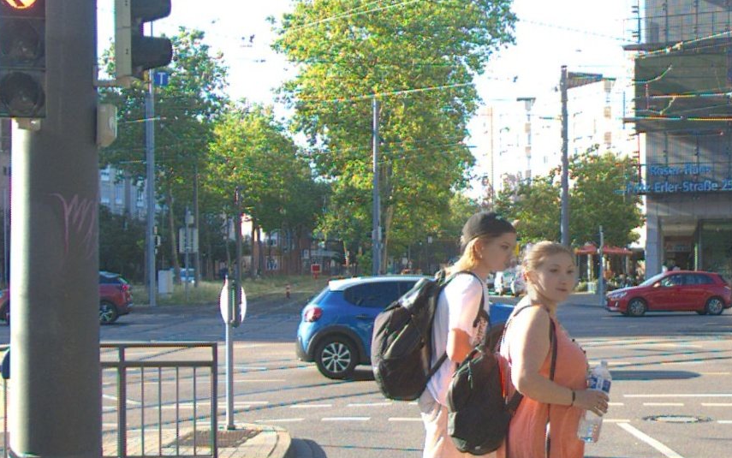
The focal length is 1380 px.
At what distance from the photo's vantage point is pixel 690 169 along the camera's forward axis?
62182 millimetres

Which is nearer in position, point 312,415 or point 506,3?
point 312,415

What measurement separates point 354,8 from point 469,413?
6207cm

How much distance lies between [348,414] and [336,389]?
3868mm

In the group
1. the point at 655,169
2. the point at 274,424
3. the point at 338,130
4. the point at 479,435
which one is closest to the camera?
the point at 479,435

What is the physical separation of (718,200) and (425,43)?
16213 millimetres

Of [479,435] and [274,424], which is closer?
[479,435]

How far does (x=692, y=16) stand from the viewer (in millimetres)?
62616

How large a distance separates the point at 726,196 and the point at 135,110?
31.0 metres

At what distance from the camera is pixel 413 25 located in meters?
65.8

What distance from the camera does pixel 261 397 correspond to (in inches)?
707

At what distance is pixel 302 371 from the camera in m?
20.7

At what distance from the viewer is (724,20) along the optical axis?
63.0 metres

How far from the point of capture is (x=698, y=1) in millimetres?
63808

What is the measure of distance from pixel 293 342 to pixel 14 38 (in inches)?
519

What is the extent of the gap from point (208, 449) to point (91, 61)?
4198 millimetres

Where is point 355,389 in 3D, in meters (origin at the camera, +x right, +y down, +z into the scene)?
(-0.14, 2.09, 19.04)

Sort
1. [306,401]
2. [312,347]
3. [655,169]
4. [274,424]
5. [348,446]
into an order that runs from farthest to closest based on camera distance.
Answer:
[655,169] → [312,347] → [306,401] → [274,424] → [348,446]

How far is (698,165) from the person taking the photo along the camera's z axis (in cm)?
6267

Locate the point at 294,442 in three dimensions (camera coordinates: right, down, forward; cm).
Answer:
(-59, 172, 1181)

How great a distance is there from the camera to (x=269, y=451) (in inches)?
438

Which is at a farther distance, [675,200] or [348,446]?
[675,200]

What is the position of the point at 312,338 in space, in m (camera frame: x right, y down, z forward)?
(-0.78, 1.55, 20.66)
